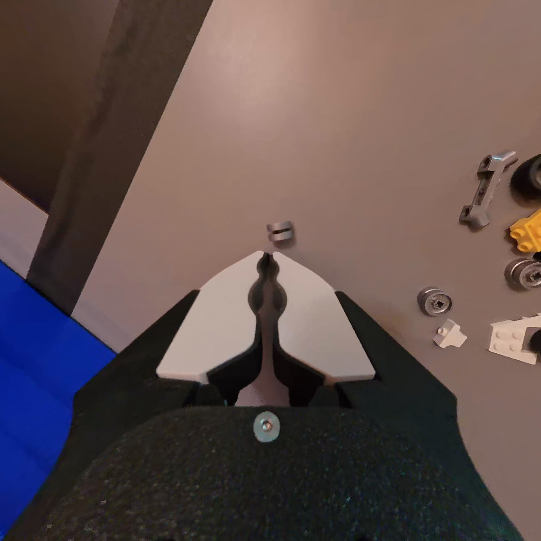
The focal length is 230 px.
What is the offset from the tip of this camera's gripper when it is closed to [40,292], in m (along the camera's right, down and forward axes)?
(-0.194, 0.028, 0.050)

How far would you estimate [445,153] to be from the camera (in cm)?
11.8

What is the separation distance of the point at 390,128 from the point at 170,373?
0.15 m

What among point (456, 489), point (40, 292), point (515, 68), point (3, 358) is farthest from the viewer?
point (40, 292)

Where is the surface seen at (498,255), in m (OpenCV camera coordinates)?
(0.126, -0.008, 0.125)

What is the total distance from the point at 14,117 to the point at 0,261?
115 mm

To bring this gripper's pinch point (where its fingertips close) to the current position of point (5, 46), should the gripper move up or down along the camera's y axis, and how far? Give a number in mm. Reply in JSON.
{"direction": "up", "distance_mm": 134}

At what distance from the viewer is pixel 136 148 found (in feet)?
0.48

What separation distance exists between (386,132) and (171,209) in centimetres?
13.7

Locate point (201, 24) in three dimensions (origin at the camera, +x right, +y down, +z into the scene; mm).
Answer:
(-38, -134, 123)

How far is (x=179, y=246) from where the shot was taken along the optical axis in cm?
16.0

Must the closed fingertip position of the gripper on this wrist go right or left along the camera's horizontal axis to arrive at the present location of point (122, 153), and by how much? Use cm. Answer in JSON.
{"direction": "left", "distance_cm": 9.6}

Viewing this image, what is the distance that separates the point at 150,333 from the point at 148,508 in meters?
0.04

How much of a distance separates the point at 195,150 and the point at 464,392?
0.760ft

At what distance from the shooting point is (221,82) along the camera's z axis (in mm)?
129

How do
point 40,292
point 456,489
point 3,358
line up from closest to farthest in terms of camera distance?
point 456,489
point 3,358
point 40,292

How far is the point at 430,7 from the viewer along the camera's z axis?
0.10 metres

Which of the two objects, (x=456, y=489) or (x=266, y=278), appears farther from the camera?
(x=266, y=278)

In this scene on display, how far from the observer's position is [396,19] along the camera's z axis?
0.11 meters

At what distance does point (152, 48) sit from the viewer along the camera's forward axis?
5.14 inches

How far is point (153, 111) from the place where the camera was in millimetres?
140

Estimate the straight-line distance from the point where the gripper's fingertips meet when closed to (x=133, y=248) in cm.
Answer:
10.3

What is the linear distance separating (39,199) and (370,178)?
23.4 centimetres

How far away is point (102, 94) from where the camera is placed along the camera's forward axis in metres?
0.14

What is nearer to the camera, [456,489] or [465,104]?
[456,489]

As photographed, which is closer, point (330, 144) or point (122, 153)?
point (330, 144)

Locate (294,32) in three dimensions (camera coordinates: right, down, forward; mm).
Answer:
(13, -122, 117)
